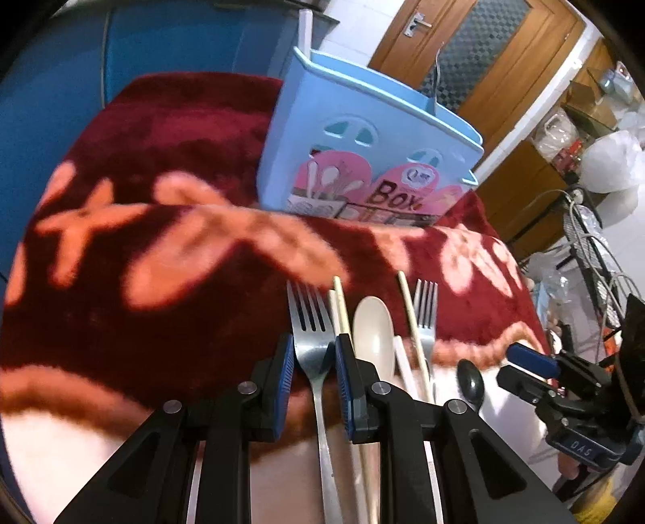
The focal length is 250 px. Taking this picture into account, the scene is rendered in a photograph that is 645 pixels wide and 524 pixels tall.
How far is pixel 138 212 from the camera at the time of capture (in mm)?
129

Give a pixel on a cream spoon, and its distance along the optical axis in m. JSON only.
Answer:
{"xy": [374, 334], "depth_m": 0.140}

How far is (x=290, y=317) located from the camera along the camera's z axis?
5.18 inches

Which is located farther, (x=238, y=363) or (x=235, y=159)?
(x=235, y=159)

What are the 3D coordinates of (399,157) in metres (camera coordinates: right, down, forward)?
(0.054, -0.078, 0.144)

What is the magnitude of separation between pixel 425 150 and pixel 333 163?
6.4 cm

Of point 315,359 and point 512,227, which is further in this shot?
point 512,227

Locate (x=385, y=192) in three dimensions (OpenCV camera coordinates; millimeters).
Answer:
(52, -62, 175)

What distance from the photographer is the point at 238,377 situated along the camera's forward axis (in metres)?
0.111

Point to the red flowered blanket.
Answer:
(140, 201)

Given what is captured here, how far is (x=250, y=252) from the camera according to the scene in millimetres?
146

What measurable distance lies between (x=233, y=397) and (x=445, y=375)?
0.148 m

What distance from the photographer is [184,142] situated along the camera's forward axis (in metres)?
0.179

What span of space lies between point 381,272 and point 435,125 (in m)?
0.109

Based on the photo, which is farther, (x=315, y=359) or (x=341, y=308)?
(x=341, y=308)

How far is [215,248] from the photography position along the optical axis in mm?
138

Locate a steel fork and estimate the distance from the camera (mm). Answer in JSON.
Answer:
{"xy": [312, 334], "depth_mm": 127}

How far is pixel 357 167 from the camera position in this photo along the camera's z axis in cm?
14.9

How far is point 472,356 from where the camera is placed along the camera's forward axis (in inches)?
6.72

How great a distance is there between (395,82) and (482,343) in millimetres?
232
